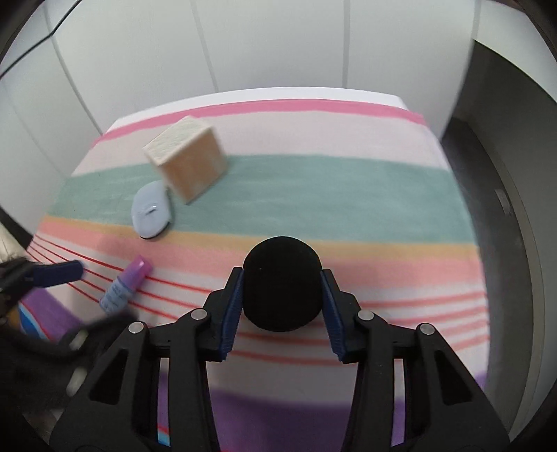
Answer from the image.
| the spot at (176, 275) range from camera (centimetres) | 14.1 |
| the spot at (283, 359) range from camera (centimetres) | 10.7 |
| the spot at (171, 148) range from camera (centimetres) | 13.8 |
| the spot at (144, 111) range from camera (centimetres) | 30.5 |
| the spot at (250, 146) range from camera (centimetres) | 20.4 |
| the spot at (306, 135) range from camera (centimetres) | 20.5 |
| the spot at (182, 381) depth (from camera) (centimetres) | 4.2 |
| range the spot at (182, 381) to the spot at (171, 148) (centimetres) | 14.6 |
